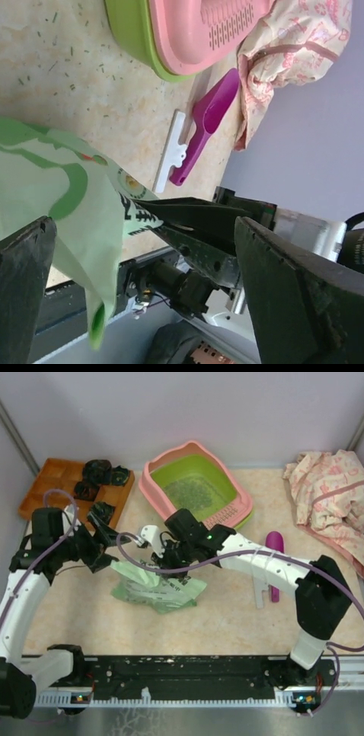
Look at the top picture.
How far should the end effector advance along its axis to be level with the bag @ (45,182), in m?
Approximately 0.041 metres.
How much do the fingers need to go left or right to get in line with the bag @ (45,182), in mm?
57 millimetres left or so.
